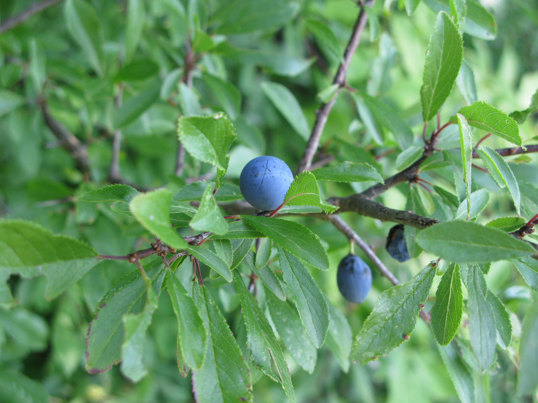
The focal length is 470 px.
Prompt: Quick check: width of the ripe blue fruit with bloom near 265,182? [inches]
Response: 0.5 inches

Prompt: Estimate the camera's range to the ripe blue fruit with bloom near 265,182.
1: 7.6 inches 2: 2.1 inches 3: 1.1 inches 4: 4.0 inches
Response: 4

